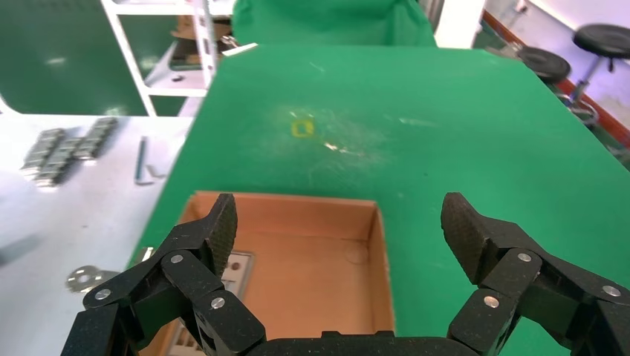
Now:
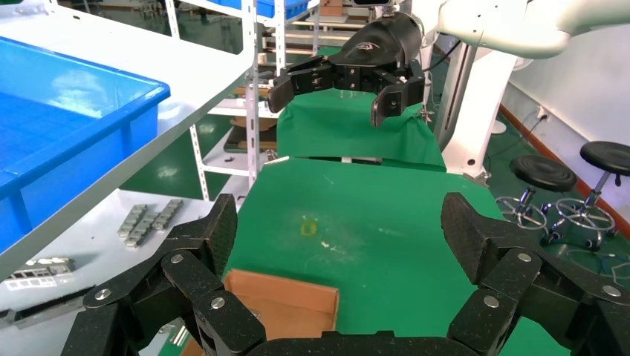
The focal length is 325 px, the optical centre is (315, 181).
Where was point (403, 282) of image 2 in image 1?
[452, 184]
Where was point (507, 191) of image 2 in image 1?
hidden
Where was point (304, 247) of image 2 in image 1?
[302, 152]
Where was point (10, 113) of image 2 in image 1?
out of view
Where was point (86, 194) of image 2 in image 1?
out of view
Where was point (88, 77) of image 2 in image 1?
out of view
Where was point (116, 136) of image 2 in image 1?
out of view
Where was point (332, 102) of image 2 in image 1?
out of view
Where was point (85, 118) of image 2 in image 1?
out of view
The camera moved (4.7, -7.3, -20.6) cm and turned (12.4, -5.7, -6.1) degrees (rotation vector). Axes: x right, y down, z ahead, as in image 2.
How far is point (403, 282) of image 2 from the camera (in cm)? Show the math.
Match in image 1: (452, 184)
Lens distortion: small
With the camera's turn undone = (452, 184) rotated by (-12.4, 5.7, 6.1) degrees = (492, 275)
Disparity in x = 492 - 403 = 89 px
Pixels from centre = 492 - 315 = 177 px
Depth = (focal length * move right - pixels from centre * move ahead) / disparity = (325 * 4.7 - 177 * (-20.6)) / 89 = (1527.5 - (-3646.2)) / 89 = 5173.7 / 89 = 58.1 cm
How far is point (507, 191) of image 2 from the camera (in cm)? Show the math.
Match in image 1: hidden, so can't triangulate
Estimated depth ~ 252.2 cm
